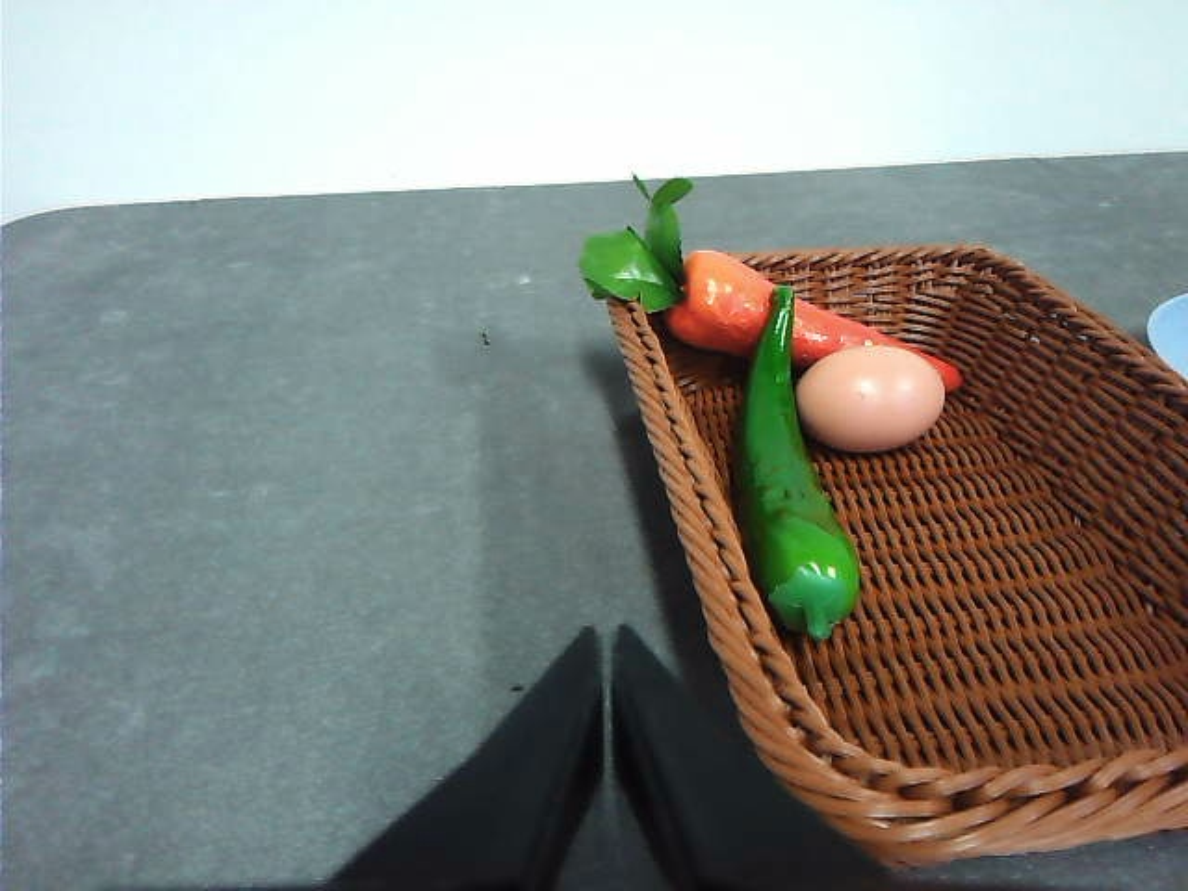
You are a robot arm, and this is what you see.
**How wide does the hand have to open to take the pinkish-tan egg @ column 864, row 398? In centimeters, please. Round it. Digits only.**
6

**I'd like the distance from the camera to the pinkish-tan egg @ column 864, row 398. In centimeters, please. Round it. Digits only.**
34

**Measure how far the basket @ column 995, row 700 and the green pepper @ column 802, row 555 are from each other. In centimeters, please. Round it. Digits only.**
7

